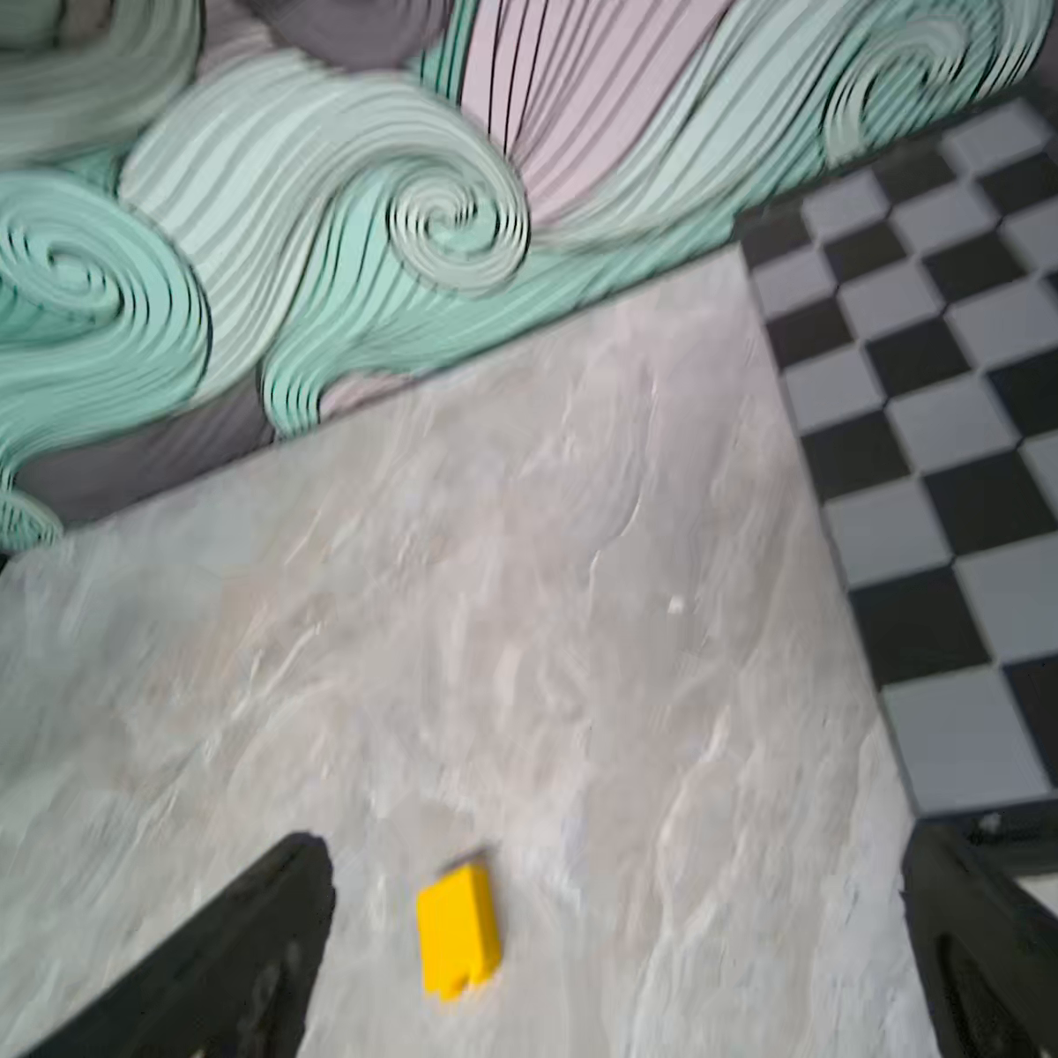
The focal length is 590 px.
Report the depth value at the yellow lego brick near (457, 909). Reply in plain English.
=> The yellow lego brick near (457, 909) sits about 10.8 inches away.
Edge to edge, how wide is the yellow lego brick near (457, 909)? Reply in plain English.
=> Something like 1.5 inches.
